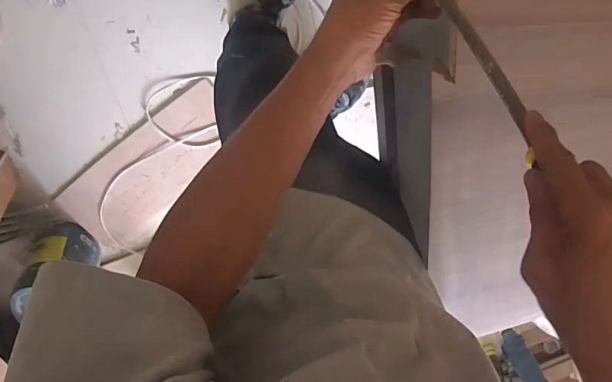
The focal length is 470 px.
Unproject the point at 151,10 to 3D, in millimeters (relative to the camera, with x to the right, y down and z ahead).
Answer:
(-412, -465, 1103)

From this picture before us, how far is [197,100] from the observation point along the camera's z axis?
1.28 meters

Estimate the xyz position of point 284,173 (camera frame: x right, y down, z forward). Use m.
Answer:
(-0.017, -0.014, 0.385)

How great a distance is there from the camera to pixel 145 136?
4.317ft

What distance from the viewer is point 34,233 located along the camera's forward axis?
1.44m

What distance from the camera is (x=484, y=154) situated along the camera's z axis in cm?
44.8

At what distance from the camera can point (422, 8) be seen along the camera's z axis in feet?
1.34

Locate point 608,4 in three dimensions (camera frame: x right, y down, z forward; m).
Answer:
(0.291, -0.189, 0.362)

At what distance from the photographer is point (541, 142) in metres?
0.27

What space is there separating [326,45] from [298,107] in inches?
2.20

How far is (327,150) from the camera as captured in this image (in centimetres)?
103.1

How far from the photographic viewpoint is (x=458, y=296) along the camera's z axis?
0.61m

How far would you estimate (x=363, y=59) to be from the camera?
38.6 cm
